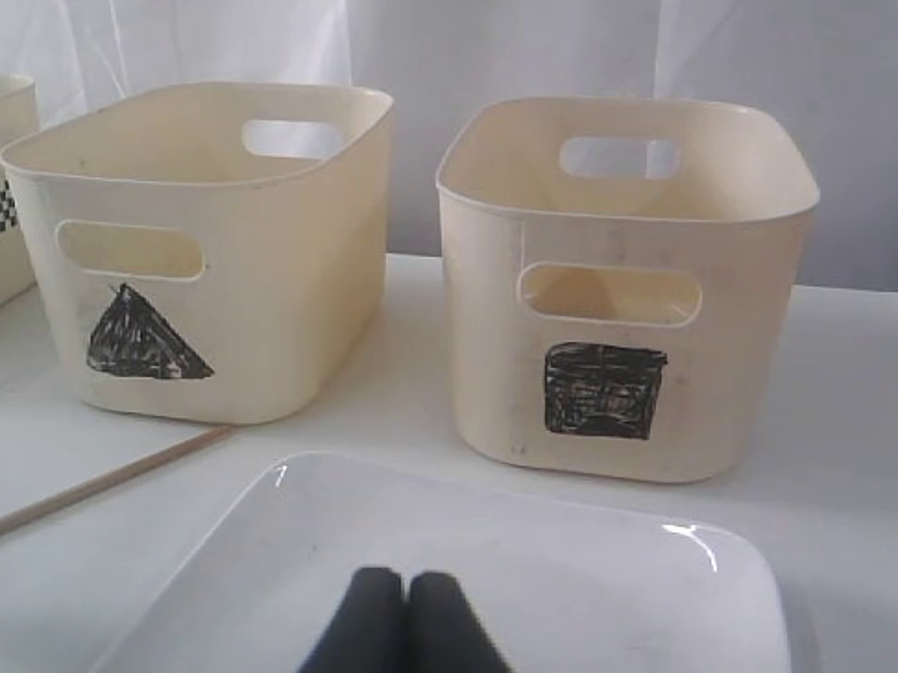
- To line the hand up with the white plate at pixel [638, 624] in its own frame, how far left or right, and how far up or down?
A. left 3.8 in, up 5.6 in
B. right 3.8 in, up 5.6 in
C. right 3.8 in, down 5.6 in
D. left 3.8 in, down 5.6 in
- C
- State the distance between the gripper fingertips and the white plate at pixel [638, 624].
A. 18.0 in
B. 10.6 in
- B
